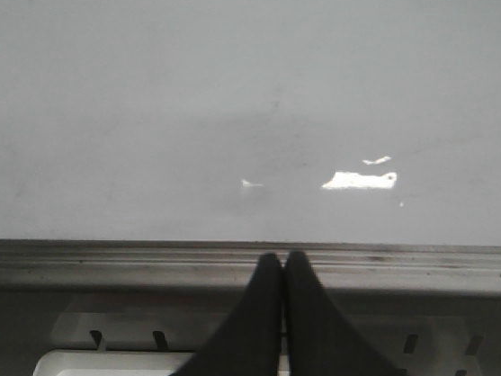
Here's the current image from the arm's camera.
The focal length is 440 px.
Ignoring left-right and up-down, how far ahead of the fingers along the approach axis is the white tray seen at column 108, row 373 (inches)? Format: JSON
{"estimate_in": 5.1}
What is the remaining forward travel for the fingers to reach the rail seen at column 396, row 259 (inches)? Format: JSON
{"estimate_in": 2.0}
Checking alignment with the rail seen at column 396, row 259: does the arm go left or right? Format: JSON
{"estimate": "right"}
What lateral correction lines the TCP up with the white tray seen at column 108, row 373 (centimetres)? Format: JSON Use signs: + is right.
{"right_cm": -11.4}
